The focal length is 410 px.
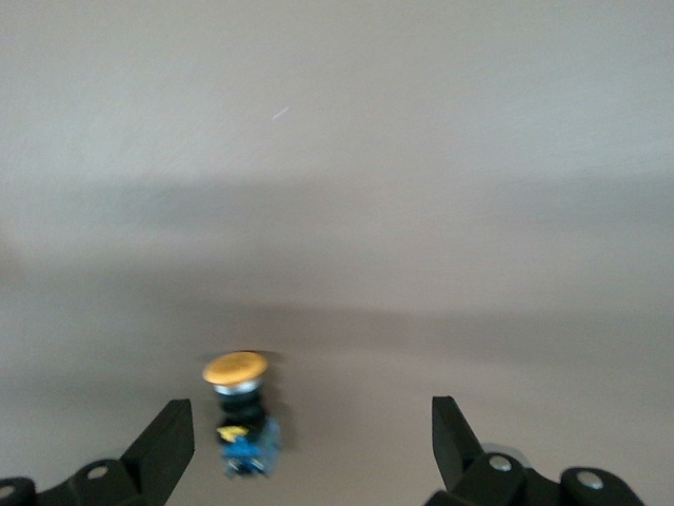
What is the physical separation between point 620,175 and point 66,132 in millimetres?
351

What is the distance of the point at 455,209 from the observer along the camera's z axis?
0.826 feet

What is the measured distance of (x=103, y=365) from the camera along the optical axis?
30.3cm

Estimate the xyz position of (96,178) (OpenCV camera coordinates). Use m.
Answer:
(-0.165, -0.052, 0.274)

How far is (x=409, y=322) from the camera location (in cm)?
27.0

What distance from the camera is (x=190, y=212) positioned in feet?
0.891

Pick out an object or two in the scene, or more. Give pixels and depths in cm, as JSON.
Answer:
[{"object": "button", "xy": [240, 416], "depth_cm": 26.5}]

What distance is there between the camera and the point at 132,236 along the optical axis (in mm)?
280

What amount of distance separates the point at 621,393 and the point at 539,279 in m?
0.095

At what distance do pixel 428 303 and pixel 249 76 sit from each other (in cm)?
18.2

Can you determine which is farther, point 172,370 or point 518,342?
point 172,370

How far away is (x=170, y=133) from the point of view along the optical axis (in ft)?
0.860

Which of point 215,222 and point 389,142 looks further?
point 215,222

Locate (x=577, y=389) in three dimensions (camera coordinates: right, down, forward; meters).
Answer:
(0.157, 0.089, 0.266)

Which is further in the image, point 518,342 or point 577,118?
point 518,342

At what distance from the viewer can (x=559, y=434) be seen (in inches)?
10.78

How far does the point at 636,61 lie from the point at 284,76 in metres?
0.199

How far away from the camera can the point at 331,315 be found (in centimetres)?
27.5
